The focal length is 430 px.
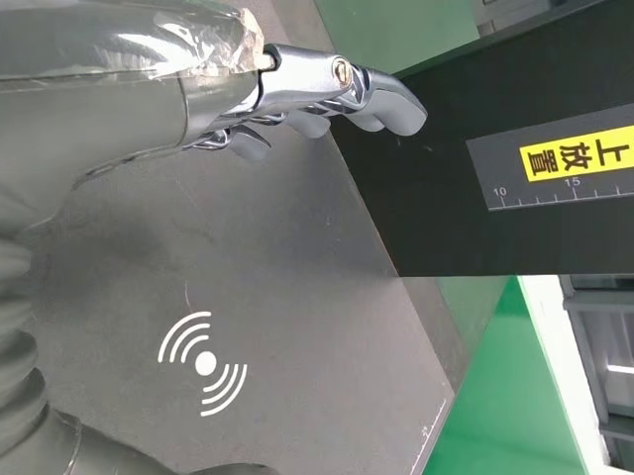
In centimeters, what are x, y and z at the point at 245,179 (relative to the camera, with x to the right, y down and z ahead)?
(-4.2, -3.4, 25.1)

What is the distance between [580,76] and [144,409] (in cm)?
25.7

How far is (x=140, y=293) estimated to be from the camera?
7.95 inches

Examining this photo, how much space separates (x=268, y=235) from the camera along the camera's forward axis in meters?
0.262

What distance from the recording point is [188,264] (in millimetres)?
222

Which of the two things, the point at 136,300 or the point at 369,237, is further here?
the point at 369,237

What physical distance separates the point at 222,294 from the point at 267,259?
3.8 centimetres

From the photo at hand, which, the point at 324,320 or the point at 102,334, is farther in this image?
the point at 324,320

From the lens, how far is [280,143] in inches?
10.76

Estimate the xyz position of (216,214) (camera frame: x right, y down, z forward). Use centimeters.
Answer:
(-5.5, -1.3, 23.6)

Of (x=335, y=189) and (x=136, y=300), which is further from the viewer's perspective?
(x=335, y=189)

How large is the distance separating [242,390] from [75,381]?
9.0cm

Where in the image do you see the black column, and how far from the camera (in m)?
(589, 149), 0.213 m

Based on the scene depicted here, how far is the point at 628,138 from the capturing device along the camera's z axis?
20.1cm

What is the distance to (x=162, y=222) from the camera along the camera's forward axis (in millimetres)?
213

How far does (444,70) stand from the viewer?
0.236m

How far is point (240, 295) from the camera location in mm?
244

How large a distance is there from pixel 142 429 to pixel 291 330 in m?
0.103
